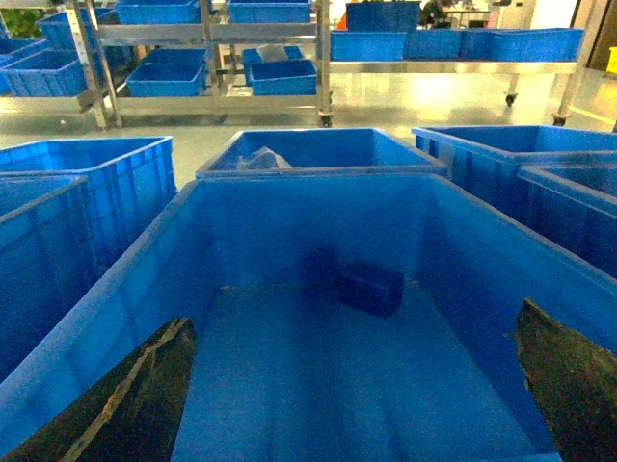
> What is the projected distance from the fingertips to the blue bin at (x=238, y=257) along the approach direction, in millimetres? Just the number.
367
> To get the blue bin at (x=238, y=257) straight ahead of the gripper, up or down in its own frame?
down
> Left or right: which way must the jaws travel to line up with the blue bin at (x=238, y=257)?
left
